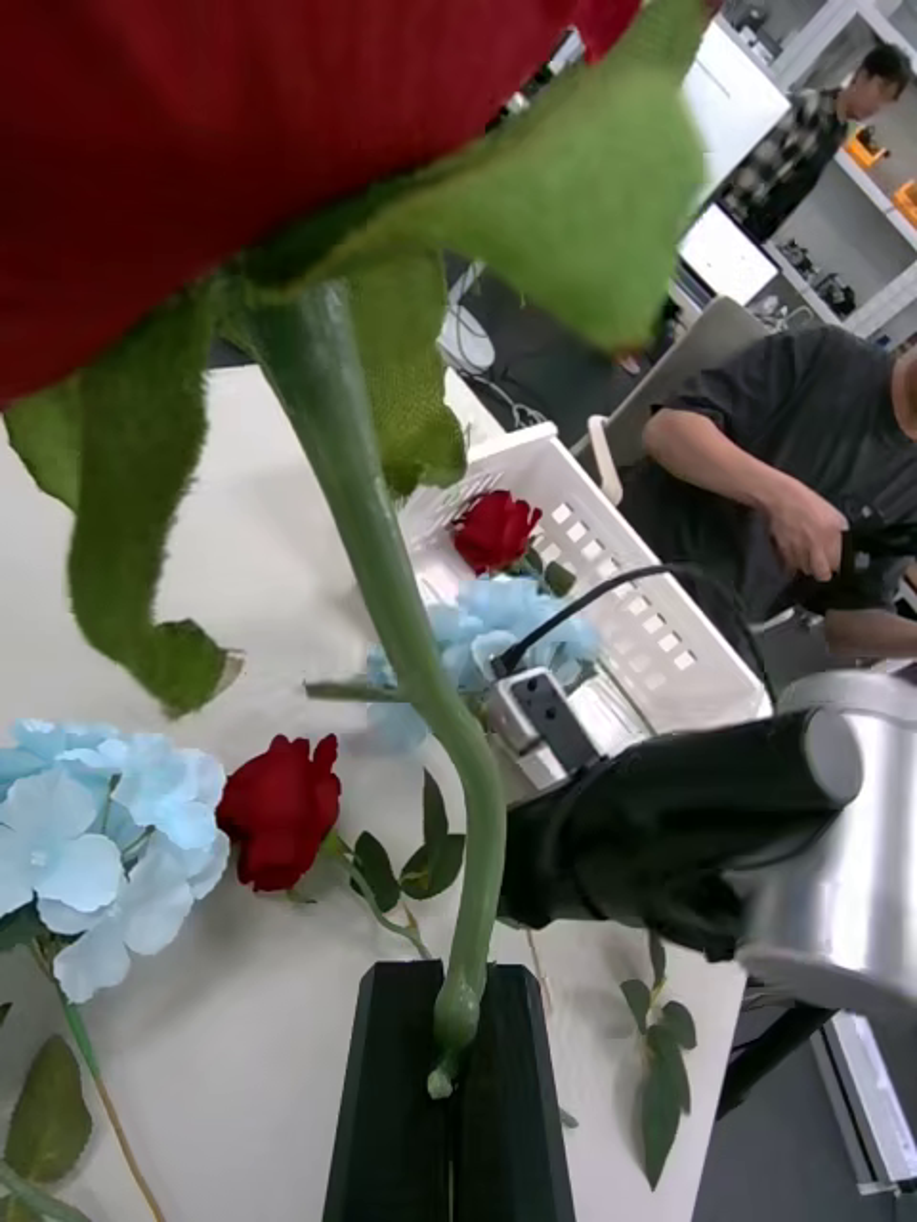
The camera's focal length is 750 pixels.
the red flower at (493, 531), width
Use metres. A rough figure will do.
Around 0.08 metres.

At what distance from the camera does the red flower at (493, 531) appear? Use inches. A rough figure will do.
Around 28 inches.

